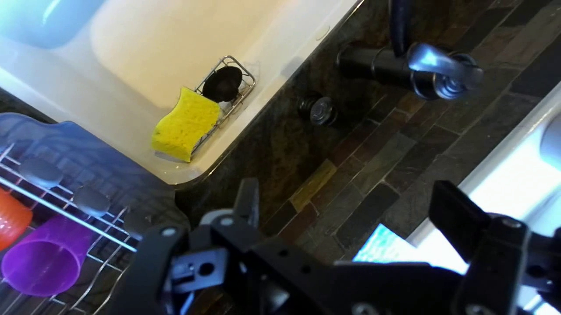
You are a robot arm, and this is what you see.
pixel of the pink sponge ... Can't see any pink sponge
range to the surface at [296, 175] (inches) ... 22
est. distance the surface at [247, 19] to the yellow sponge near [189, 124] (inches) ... 11
